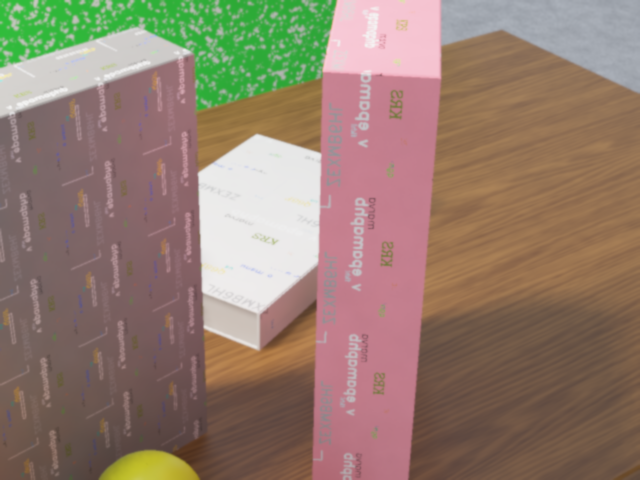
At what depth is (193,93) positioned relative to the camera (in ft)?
2.172

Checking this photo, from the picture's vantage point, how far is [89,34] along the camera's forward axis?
1.259 meters

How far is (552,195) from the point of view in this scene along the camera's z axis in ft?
3.535

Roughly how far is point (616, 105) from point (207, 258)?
0.538 m

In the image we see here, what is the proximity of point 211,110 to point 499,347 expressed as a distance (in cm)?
46.2

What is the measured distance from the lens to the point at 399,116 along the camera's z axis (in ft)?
1.838

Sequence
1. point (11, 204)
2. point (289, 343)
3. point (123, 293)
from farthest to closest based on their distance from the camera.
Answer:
1. point (289, 343)
2. point (123, 293)
3. point (11, 204)

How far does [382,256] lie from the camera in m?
0.601

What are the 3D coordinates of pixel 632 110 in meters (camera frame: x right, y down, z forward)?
(0.323, -0.134, 1.235)

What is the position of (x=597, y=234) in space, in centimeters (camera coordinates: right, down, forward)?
(23.7, -0.5, 102.1)

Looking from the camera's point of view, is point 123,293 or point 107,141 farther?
point 123,293

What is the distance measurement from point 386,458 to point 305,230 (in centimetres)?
31.3

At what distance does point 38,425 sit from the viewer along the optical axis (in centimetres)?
67.8

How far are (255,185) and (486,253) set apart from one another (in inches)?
7.97

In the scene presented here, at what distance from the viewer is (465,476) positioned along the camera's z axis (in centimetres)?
76.2

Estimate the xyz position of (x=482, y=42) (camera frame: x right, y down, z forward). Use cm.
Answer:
(18.8, -22.9, 138.3)

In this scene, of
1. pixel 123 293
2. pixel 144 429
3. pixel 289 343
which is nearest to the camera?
pixel 123 293

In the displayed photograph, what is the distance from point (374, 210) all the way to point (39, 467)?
0.261 metres

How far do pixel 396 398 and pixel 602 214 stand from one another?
0.465m

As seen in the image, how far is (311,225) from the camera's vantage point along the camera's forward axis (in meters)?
0.958

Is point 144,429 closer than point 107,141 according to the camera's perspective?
No

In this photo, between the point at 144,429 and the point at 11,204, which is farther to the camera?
the point at 144,429

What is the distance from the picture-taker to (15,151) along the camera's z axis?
0.592 m
